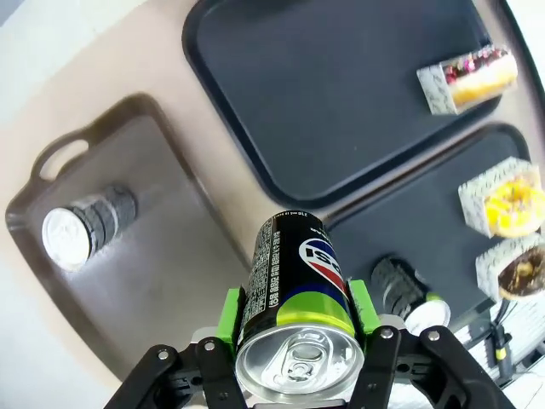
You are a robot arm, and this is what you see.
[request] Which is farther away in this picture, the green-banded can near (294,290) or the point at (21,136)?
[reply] the point at (21,136)
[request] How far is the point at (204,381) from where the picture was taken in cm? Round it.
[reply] approximately 9 cm
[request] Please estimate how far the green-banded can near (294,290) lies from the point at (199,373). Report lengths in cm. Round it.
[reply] approximately 5 cm
